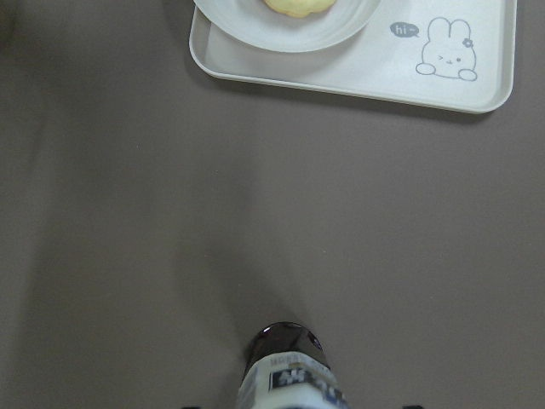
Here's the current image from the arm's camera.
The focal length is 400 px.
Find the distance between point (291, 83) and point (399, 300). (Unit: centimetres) 22.3
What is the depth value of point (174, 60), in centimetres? 38.4
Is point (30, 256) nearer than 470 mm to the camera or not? yes
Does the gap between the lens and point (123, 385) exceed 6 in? yes
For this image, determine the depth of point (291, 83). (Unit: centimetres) 37.4
